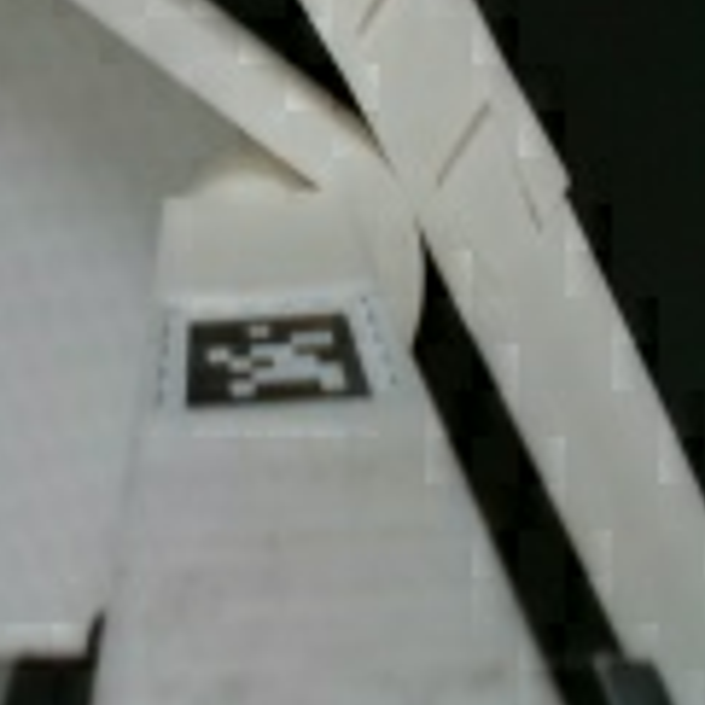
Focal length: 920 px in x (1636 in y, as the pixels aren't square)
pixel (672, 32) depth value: 19 cm
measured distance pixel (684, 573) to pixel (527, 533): 3 cm
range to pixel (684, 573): 18 cm
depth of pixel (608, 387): 17 cm
